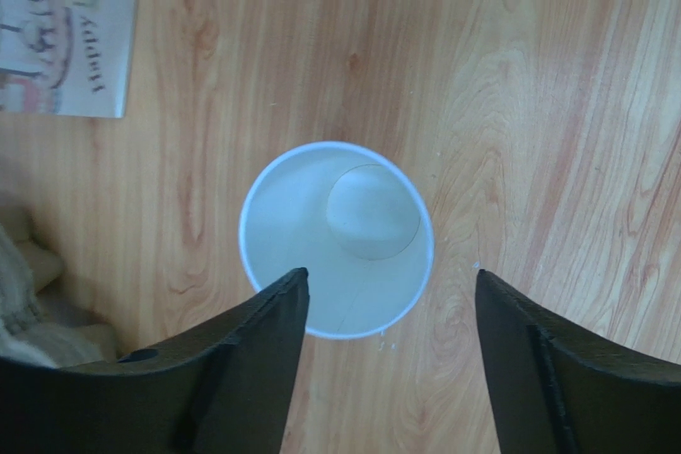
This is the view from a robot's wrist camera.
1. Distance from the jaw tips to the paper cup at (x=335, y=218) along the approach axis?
9.8 centimeters in the pointing direction.
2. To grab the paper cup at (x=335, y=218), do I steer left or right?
Hmm, left.
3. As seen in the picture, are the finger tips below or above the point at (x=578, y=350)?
In the picture, the finger tips are above the point at (x=578, y=350).
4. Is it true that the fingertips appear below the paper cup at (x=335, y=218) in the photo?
Yes.
